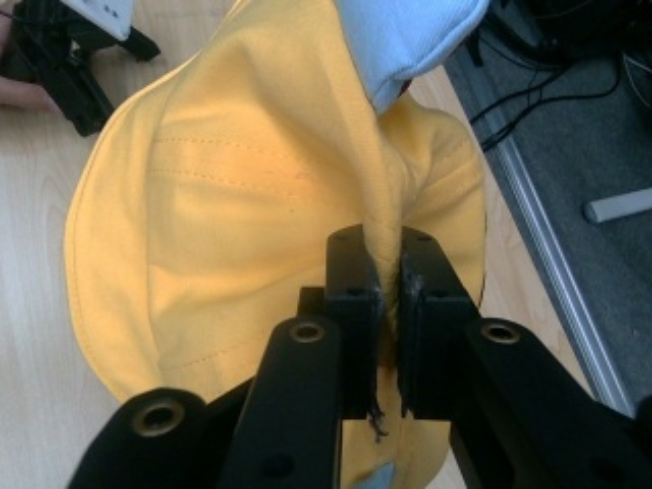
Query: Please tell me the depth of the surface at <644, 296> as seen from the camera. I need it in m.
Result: 1.37 metres
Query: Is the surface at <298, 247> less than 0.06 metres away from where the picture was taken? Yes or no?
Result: no
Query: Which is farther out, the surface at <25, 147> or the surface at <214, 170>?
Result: the surface at <25, 147>
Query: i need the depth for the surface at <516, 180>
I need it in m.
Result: 1.37 metres
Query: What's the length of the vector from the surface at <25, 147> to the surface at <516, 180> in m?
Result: 1.31 metres
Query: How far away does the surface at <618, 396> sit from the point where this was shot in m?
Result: 1.23 metres
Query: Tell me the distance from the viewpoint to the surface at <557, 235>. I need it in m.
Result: 1.35 metres
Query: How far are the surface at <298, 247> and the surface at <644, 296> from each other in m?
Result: 1.60 metres
